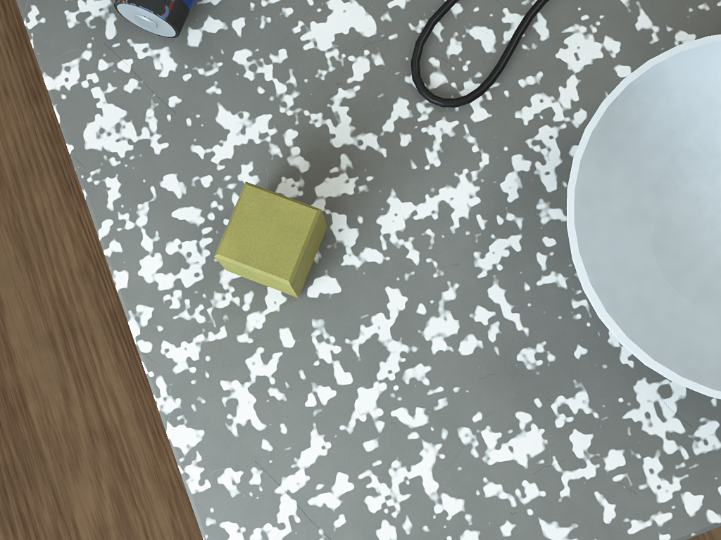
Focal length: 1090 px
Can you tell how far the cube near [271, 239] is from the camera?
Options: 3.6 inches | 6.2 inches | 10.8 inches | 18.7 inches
18.7 inches
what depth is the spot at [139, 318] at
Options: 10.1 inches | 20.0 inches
20.0 inches
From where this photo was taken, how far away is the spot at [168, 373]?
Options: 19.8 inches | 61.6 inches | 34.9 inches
19.8 inches
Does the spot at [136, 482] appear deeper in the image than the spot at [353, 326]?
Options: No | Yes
Yes
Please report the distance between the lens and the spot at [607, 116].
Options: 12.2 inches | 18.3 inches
18.3 inches
